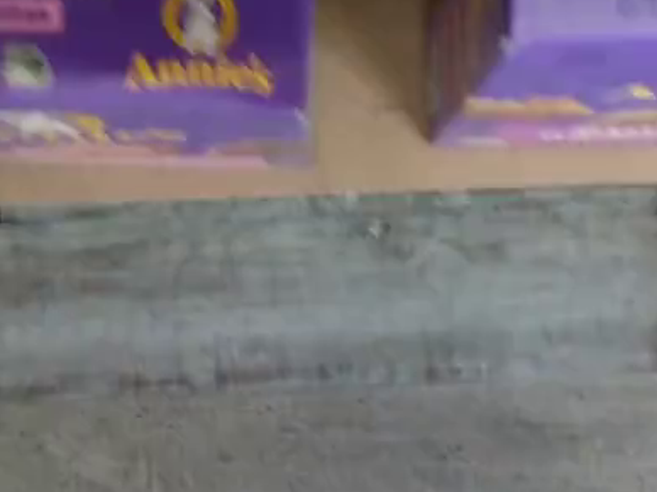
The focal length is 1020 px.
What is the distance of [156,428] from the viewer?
48.8 cm

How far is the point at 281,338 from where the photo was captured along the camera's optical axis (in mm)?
489

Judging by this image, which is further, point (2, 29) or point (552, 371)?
point (552, 371)

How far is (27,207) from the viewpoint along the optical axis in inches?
19.43

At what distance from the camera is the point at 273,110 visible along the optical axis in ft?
0.733

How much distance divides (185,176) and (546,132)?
0.150 m

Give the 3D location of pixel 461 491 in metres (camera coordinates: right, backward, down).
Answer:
(0.062, -0.484, 0.115)

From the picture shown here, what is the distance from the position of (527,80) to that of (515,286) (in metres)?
0.239

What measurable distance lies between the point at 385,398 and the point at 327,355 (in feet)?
0.110

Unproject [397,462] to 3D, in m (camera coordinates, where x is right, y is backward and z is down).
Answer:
(0.032, -0.485, 0.102)

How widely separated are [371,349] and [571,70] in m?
0.259

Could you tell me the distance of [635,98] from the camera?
286mm

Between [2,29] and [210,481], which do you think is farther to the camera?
[210,481]

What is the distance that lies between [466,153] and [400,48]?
0.051m

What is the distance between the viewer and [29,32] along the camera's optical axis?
218 millimetres

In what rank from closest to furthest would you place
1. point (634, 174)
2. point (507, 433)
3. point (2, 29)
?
point (2, 29) → point (634, 174) → point (507, 433)

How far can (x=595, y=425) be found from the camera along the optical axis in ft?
1.590

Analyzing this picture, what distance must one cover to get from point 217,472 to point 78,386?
78 millimetres

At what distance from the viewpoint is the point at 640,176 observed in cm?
42.4

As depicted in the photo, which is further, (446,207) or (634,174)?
(446,207)

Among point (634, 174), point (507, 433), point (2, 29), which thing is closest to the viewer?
point (2, 29)

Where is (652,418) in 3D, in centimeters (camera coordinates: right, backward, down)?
(15.0, -48.4, 8.0)

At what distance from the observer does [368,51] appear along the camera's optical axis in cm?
42.2
